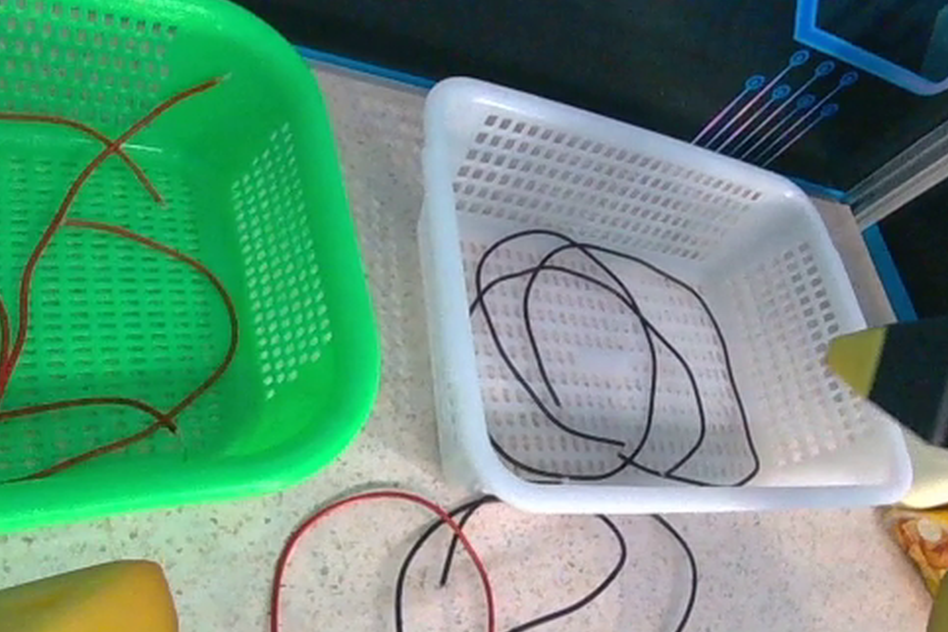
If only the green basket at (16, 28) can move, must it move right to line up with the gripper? Yes.
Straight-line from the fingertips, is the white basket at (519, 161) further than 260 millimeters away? Yes.
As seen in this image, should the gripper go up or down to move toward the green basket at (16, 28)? Up.
